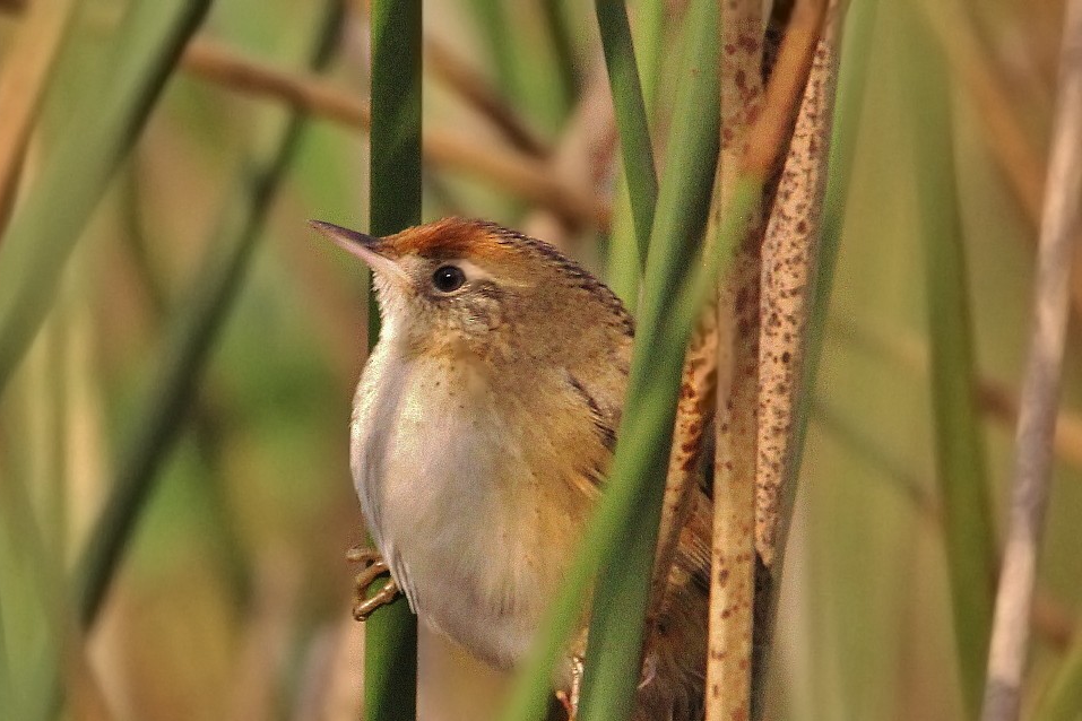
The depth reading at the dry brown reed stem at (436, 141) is 0.432 m.
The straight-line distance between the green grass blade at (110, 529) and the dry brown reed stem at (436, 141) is 0.125 m.
